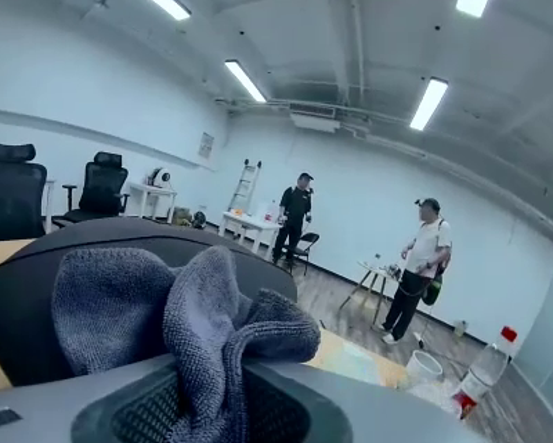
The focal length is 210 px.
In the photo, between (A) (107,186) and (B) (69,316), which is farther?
(A) (107,186)

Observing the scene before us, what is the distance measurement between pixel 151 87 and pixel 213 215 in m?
3.238

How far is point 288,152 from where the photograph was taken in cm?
481.2

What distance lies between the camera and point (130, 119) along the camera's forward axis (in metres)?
2.783

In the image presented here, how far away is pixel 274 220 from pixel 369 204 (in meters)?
2.278

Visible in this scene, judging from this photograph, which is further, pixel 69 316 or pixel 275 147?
pixel 275 147

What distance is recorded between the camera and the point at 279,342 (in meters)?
0.096

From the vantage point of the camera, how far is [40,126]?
1541mm

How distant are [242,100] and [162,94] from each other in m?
1.797

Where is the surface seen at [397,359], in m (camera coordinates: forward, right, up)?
(1.983, 1.420, -1.422)

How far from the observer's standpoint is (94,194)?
1.891 m

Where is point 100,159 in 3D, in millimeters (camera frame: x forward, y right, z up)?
(1910, -2028, 827)

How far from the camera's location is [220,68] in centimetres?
349.4

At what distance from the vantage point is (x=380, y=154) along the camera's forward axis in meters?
4.245

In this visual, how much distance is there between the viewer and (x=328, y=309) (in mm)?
2680

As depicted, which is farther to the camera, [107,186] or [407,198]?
[407,198]

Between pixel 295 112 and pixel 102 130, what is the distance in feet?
11.398
